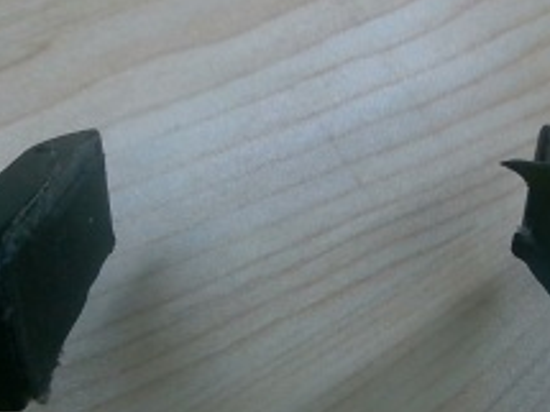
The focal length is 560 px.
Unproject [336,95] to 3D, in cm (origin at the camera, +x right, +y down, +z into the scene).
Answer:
(1.4, -2.5, 12.5)

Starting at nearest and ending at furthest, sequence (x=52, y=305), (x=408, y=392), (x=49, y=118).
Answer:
(x=52, y=305) → (x=408, y=392) → (x=49, y=118)

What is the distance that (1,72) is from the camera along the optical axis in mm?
128

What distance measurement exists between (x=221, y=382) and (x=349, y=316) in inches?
1.05

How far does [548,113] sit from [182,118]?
0.271 ft

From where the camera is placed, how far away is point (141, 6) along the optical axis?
0.445 feet

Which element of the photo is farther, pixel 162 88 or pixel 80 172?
pixel 162 88

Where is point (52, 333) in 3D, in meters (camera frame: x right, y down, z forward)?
(-0.030, 0.017, 0.077)

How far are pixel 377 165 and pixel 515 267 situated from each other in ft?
0.113

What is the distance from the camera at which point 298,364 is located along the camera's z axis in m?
0.103

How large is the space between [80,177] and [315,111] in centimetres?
5.7

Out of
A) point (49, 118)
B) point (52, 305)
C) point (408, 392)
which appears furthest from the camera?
point (49, 118)

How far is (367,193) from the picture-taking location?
11.6 centimetres

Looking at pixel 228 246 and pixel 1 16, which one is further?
pixel 1 16

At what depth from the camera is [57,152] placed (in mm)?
87

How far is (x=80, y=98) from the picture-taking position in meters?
0.125

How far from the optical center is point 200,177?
0.118 meters

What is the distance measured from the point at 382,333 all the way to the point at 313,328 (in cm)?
1.3

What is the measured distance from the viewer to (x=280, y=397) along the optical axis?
0.101 meters

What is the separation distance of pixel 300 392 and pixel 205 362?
1.8cm

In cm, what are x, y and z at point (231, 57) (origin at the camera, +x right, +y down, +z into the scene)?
(-1.0, -3.5, 12.9)

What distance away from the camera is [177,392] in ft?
0.333

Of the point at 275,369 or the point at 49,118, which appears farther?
the point at 49,118
